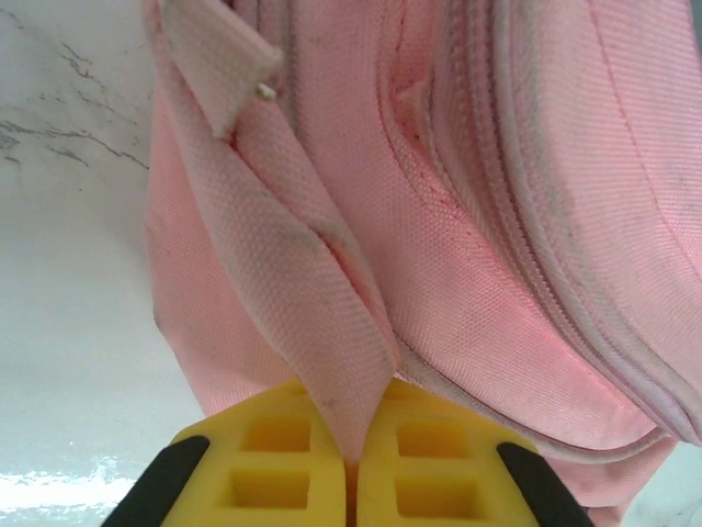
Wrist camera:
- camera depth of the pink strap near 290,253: 7 centimetres.
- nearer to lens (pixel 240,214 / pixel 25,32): Pixel 240,214.
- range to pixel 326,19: 10 centimetres.
